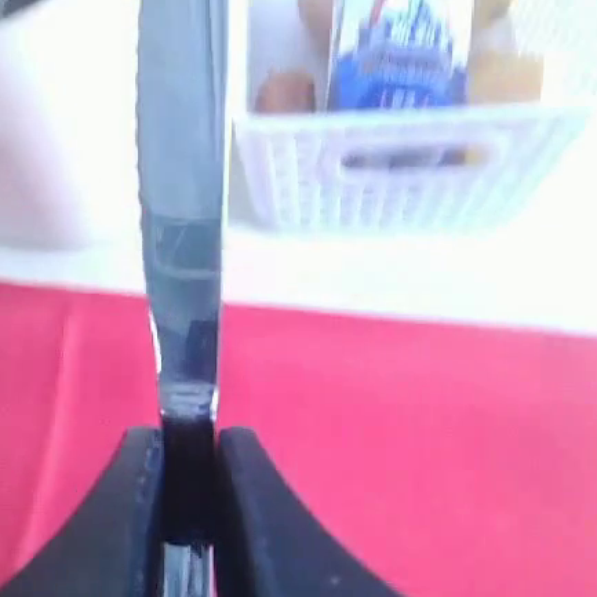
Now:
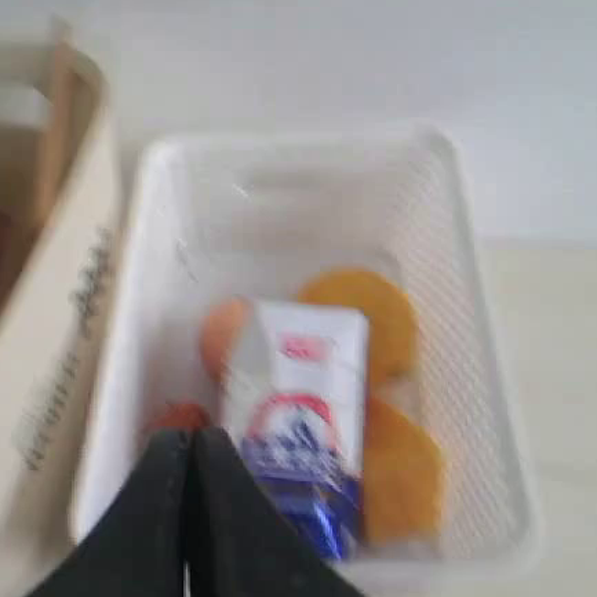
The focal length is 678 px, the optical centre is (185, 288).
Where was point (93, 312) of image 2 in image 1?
out of view
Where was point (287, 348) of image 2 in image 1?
out of view
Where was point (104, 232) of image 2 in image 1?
out of view
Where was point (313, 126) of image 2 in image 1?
out of view
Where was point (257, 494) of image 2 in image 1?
on the gripper
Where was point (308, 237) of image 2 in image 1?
out of view
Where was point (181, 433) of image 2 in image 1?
on the gripper
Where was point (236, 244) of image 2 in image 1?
out of view
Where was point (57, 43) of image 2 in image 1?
out of view
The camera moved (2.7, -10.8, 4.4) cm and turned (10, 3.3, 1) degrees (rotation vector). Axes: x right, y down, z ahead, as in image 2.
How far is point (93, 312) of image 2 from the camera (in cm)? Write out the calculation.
In image 1: out of view, so can't triangulate
Depth ≈ 28.8 cm
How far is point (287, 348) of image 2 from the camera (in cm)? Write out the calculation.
In image 1: out of view, so can't triangulate
Depth ≈ 25.4 cm
